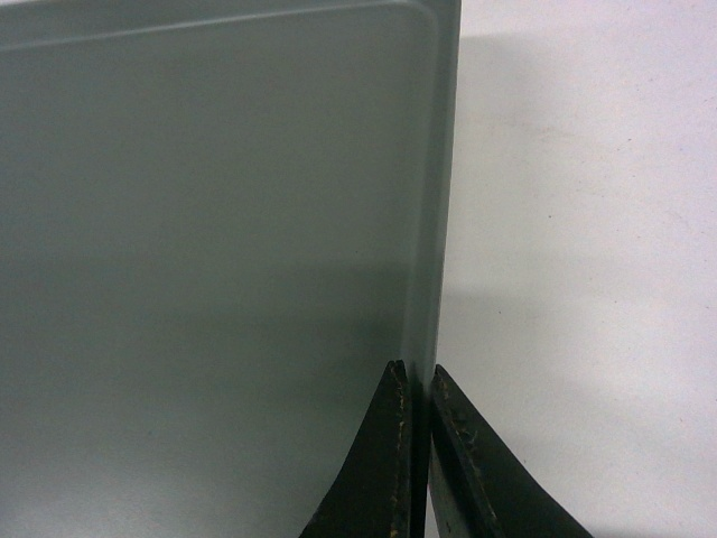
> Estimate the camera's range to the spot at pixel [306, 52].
6.8 in.
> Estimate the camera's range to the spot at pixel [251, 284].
5.0 in.
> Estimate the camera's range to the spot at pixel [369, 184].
5.5 in.
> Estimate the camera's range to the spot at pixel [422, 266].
5.2 in.
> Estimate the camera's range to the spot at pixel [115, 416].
4.5 in.
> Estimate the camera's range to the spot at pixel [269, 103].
6.5 in.
